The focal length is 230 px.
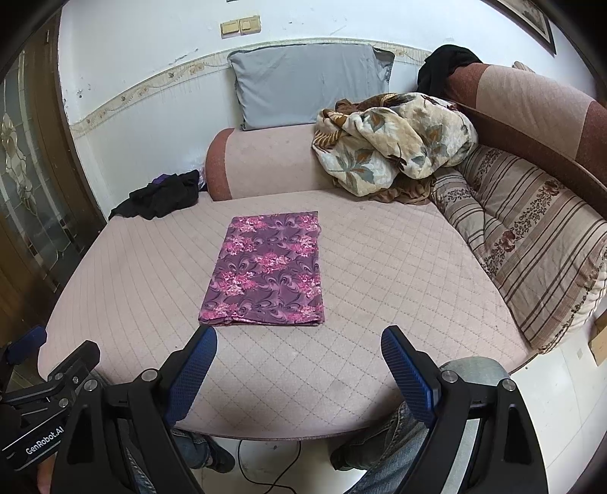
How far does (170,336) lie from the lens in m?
0.386

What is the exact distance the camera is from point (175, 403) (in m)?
0.063

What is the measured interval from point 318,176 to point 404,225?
0.349 meters

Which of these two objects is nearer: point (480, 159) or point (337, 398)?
point (337, 398)

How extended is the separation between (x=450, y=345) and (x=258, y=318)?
346 millimetres

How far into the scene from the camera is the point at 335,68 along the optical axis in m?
0.666

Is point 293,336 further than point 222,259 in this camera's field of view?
No

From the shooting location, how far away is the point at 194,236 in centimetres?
63.5

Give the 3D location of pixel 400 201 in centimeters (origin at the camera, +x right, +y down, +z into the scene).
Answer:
(31.7, -18.9, 67.6)

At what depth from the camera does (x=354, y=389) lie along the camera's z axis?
31.2cm

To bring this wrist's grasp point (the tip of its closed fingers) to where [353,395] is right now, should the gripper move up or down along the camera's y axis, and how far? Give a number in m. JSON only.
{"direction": "down", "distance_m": 0.167}

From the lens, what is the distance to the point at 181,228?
2.177ft

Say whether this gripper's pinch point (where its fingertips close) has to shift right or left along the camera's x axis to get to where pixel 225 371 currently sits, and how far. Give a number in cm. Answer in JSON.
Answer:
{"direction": "left", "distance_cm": 12.3}

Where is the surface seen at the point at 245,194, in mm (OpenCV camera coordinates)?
(-199, -240, 803)

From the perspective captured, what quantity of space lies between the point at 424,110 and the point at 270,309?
691 millimetres

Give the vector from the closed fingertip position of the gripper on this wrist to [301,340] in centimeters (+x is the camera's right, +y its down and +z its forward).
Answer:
(0.0, 9.6, 24.8)

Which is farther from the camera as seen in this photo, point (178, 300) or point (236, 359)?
point (178, 300)

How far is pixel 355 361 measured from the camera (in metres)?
0.341

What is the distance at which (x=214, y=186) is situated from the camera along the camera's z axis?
791 millimetres

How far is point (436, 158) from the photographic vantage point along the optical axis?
1.826 feet

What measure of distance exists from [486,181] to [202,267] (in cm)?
84.9

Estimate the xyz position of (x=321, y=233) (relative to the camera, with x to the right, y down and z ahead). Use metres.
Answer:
(0.055, -0.071, 0.598)

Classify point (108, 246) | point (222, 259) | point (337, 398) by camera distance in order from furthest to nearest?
point (108, 246) → point (222, 259) → point (337, 398)

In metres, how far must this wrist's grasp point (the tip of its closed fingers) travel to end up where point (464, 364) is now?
0.233

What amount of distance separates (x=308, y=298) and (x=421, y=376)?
36.0cm

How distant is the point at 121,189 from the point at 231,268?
1.095m

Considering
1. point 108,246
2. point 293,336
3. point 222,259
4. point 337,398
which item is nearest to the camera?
point 337,398
